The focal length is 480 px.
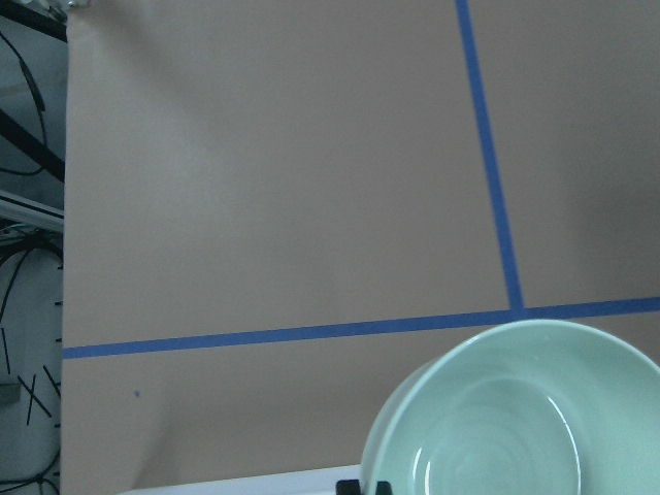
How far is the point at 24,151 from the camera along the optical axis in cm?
119.9

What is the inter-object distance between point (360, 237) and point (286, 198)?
74 mm

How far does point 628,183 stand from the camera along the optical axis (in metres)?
0.342

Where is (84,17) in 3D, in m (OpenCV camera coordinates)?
(-0.259, -0.246, 0.503)

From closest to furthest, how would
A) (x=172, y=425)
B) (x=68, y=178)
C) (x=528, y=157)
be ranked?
(x=528, y=157) → (x=172, y=425) → (x=68, y=178)

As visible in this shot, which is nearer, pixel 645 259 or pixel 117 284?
pixel 645 259

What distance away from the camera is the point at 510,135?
0.369m

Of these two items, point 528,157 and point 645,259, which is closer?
point 645,259

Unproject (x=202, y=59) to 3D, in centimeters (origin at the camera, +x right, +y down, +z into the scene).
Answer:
(-12.1, -18.1, 45.5)

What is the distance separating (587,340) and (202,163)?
1.125 ft

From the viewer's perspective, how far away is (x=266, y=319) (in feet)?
1.286

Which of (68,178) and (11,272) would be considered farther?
(11,272)

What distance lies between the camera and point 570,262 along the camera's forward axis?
342mm

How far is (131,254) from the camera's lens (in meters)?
0.435

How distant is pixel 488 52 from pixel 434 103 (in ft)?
0.193

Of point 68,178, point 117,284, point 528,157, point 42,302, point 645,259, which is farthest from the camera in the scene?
point 42,302

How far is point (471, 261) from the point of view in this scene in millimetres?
359

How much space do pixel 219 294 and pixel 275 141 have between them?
141 millimetres

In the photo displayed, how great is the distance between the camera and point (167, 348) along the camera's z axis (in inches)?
16.11

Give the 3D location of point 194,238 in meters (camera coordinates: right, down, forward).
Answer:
(-0.120, -0.010, 0.422)

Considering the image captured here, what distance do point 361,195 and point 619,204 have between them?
18.8cm

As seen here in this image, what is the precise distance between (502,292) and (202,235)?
0.252 meters

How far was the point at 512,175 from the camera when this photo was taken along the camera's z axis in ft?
1.193
